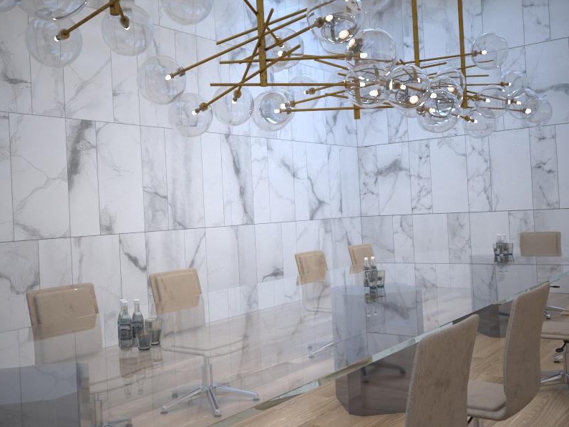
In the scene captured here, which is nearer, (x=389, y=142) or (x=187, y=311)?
(x=187, y=311)

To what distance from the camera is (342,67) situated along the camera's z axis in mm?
4550

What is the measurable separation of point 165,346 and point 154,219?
15.9 feet

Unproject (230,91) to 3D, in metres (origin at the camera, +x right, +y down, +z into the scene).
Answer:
(-0.33, -0.74, 3.81)

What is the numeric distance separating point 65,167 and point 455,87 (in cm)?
414

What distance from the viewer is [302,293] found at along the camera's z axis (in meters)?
4.42

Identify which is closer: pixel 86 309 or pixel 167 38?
pixel 86 309

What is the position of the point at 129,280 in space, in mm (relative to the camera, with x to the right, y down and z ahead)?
(-1758, 756, 7228)

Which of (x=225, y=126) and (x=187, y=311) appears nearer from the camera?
(x=187, y=311)

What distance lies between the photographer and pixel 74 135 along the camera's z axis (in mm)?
6710

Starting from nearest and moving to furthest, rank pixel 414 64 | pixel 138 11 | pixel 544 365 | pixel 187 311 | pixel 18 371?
pixel 18 371 → pixel 138 11 → pixel 187 311 → pixel 544 365 → pixel 414 64

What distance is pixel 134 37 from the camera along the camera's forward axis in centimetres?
337

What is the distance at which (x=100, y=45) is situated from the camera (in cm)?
701

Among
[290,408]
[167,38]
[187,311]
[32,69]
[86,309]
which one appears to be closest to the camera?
[187,311]

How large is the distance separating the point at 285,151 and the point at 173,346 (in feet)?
23.0

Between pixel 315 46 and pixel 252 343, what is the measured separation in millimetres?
8360

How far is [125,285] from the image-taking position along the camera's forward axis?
23.5 ft

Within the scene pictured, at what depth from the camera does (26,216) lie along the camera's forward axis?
6.24 metres

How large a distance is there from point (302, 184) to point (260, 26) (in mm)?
6389

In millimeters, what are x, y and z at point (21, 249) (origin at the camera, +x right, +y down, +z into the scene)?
(-2559, 355, 6189)

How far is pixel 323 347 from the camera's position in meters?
2.67

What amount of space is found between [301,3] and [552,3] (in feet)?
12.4

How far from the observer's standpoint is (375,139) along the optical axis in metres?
11.2
